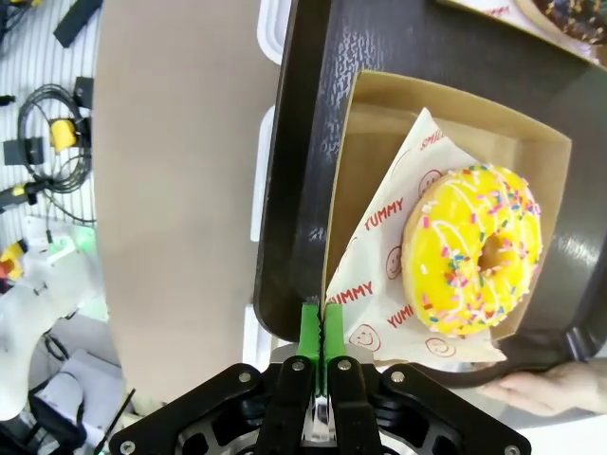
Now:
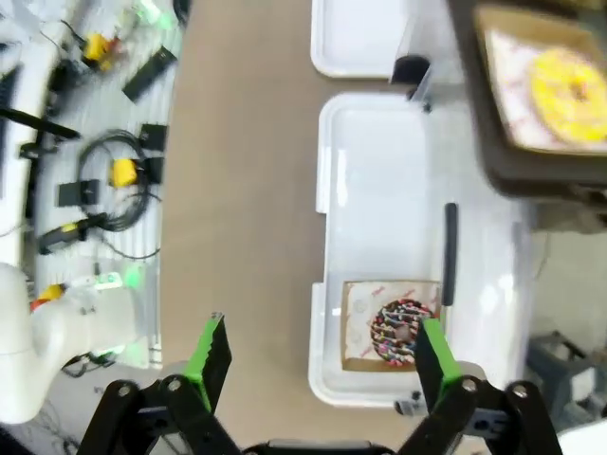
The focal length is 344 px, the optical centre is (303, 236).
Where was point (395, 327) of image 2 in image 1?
hidden
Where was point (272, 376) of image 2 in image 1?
[212, 363]
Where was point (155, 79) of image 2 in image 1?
[89, 17]
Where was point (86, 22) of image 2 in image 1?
out of view
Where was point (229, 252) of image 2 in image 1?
[164, 257]
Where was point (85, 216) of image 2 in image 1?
[33, 179]
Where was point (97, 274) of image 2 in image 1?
[49, 241]
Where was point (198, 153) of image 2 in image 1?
[124, 148]
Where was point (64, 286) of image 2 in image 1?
[23, 245]
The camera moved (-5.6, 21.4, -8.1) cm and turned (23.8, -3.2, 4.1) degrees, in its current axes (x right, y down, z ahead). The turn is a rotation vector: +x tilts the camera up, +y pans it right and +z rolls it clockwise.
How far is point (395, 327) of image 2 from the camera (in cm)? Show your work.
Match in image 1: hidden, so can't triangulate
Estimated depth ≈ 43.8 cm
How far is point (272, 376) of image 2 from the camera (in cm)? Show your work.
Match in image 1: (212, 363)
Lens distortion: too large to triangulate
Estimated depth ≈ 50.0 cm
